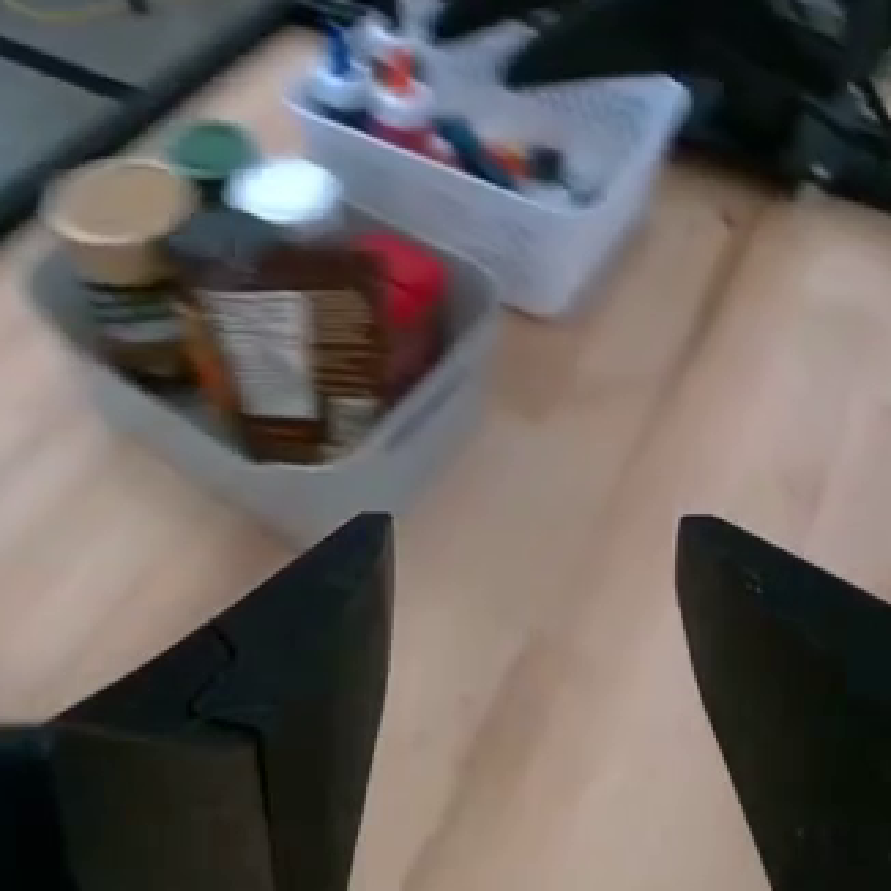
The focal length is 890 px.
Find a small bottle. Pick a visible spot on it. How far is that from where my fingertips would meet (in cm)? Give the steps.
Where the fingertips would meet: at (543, 561), depth ≈ 11.0 cm
Small bottle: at (403, 99), depth ≈ 46.4 cm
Ahead = object depth - fingertip depth = 46.4 - 11.0 = 35.4 cm
Right of the fingertips ≈ -4.1 cm
Down from the fingertips ≈ -18.0 cm
Straight-line distance = √(ahead² + right² + down²) = √(35.4² + (-4.1)² + (-18.0)²) = 39.9 cm
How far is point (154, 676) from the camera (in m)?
0.07
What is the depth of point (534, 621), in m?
0.39
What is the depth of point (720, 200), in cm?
57.9
